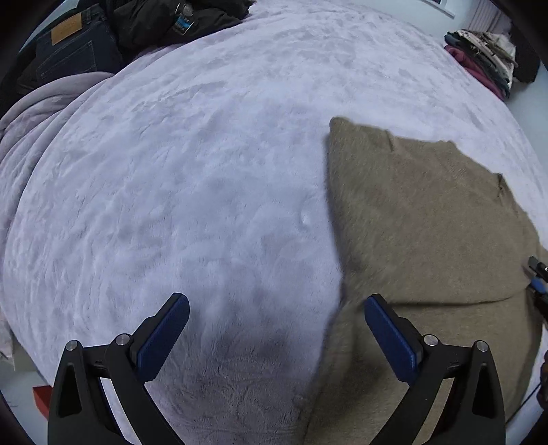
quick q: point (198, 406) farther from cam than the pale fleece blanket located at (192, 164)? no
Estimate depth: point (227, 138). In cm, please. approx. 18.7 centimetres
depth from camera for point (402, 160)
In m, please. approx. 0.172 metres
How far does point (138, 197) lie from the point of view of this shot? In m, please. approx. 0.166 metres
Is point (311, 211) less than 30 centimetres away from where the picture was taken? yes
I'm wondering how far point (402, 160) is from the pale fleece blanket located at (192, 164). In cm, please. approx. 20.2 centimetres
